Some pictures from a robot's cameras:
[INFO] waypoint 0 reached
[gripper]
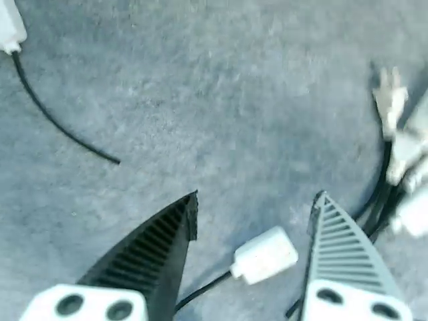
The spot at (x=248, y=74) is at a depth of 26.0cm.
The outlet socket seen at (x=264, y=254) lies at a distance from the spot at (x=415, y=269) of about 12.2cm.
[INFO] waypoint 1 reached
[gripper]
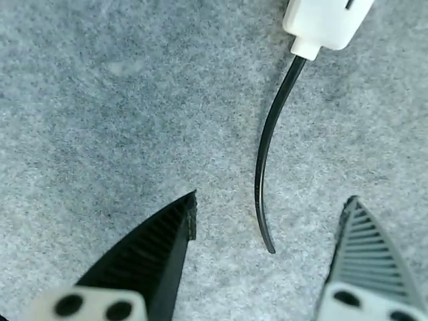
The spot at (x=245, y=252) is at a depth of 23.6cm.
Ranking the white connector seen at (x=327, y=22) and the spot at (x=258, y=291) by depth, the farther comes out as the spot at (x=258, y=291).
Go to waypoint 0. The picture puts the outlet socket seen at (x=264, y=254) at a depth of 25.0cm.
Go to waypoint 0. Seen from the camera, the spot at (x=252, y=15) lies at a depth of 25.6cm.
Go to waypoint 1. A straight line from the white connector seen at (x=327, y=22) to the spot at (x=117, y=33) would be 12.8cm long.
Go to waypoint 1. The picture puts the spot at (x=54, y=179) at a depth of 22.5cm.
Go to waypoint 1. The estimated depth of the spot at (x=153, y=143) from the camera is 21.4cm.
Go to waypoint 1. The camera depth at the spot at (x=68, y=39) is 19.6cm.
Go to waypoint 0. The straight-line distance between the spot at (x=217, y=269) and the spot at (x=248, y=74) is 17.6cm.
